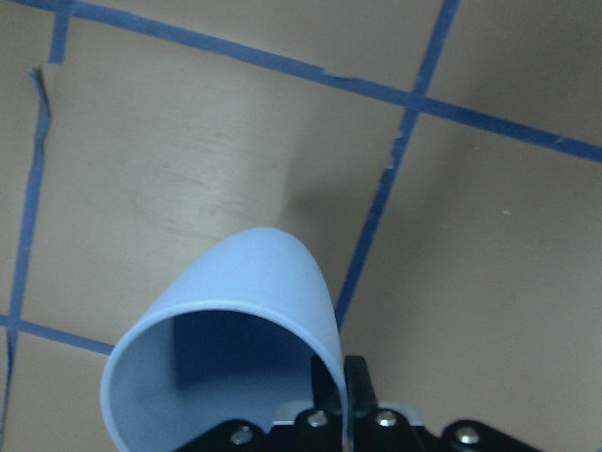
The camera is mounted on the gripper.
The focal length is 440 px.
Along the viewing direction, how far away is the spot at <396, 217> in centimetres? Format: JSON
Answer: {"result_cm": 31.6}
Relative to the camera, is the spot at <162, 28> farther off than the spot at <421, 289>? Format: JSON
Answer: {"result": false}
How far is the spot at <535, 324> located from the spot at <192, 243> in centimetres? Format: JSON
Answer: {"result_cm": 27.0}
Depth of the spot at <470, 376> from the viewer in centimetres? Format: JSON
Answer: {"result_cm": 34.8}
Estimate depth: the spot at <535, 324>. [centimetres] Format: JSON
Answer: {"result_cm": 33.9}
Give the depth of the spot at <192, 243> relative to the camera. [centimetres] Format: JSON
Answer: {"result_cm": 31.6}
